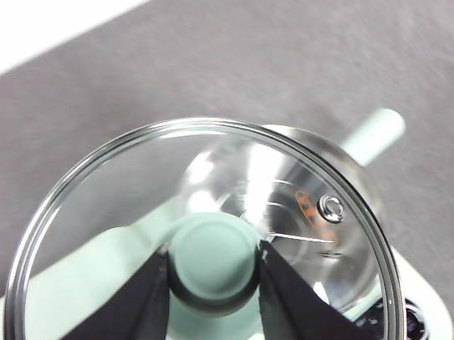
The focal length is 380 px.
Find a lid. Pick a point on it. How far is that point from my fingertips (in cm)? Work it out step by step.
Where the fingertips would meet: pixel (216, 256), depth ≈ 12.3 cm
Lid: pixel (204, 186), depth ≈ 19.4 cm
Forward = object depth - fingertip depth = 19.4 - 12.3 = 7.1 cm
Right of the fingertips ≈ -0.6 cm
Down from the fingertips ≈ -1.9 cm
Total distance = √(forward² + right² + down²) = √(7.1² + (-0.6)² + (-1.9)²) = 7.4 cm
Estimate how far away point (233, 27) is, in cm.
55.9
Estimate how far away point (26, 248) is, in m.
0.155
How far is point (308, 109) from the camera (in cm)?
49.7
